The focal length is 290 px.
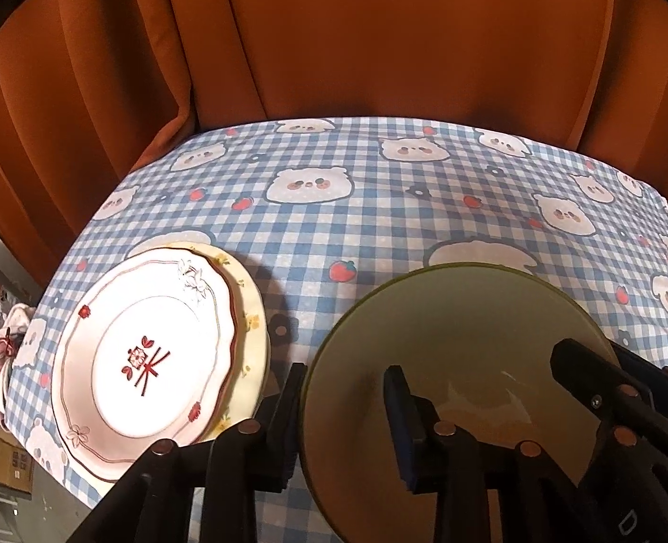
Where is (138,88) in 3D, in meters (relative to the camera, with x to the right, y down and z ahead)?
(-0.396, -0.382, 0.407)

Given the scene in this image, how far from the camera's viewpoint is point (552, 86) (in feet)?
1.042

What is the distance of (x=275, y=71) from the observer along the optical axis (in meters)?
0.396

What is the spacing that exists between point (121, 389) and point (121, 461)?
0.062 meters

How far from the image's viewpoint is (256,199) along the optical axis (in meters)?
0.324

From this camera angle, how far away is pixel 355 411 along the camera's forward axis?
0.359 ft

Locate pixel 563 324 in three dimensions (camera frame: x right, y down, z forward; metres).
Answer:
(0.101, 0.021, 0.098)

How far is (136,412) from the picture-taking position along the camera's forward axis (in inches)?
5.87

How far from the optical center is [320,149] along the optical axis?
1.287ft

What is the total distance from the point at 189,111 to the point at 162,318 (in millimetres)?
404

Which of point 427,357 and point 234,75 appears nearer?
point 427,357

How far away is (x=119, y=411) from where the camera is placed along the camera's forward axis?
0.149m

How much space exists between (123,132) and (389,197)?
54.8cm

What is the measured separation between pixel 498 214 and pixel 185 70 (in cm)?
51.4

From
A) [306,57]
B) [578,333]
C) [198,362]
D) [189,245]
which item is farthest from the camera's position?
[306,57]

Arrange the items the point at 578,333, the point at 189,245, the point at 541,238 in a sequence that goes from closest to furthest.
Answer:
the point at 578,333 → the point at 189,245 → the point at 541,238

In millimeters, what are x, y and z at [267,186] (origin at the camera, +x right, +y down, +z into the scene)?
(-80, -104, 339)

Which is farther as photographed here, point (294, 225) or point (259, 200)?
point (259, 200)

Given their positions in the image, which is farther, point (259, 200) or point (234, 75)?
point (234, 75)

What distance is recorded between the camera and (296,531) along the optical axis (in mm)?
125

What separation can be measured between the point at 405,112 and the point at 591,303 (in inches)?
16.03

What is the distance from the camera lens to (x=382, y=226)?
0.282 m

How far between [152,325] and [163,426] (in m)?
0.082
